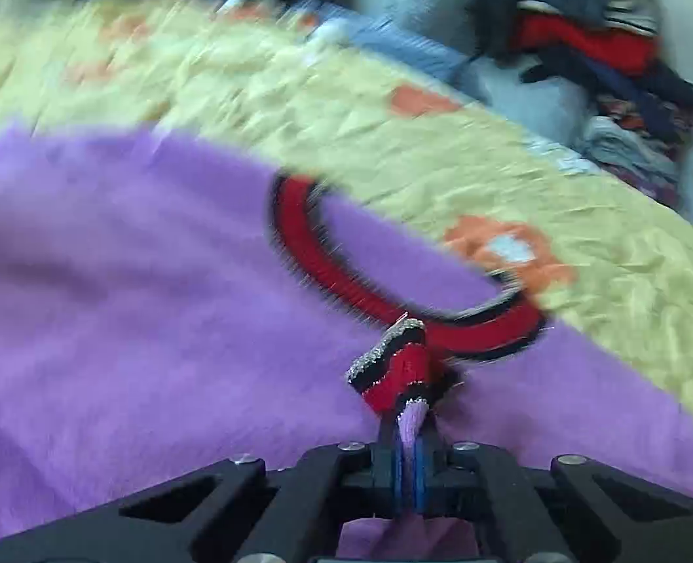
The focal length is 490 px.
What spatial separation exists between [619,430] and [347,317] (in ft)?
0.465

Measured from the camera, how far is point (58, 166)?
0.893 ft

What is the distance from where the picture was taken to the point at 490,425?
19.2 centimetres

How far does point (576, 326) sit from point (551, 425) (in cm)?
9.7

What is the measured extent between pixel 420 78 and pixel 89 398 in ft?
2.153

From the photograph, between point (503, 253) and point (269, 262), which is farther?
point (503, 253)

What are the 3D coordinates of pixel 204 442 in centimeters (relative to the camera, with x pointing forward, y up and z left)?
(15.8, -5.4, 5.0)

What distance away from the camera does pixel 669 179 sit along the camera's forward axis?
5.454ft

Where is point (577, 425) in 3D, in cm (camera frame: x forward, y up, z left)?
(19.9, -6.5, -10.5)

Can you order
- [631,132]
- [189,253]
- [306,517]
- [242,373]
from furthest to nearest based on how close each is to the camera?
[631,132] → [189,253] → [242,373] → [306,517]

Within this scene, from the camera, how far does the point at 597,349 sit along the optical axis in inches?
9.60

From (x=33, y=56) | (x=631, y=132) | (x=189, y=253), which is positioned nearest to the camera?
(x=189, y=253)

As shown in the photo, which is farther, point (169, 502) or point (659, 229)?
point (659, 229)

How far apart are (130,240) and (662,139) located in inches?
78.07

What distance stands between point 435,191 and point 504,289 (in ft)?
0.477

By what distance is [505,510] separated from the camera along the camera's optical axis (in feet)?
0.221

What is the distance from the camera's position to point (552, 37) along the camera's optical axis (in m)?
1.611

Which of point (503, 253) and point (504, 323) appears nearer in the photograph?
point (504, 323)

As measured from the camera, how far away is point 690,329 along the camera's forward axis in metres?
0.307

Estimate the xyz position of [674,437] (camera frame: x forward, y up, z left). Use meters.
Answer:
(0.198, -0.078, -0.164)

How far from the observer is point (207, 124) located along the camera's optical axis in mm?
374

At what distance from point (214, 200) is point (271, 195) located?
34mm

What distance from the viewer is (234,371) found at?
0.187m
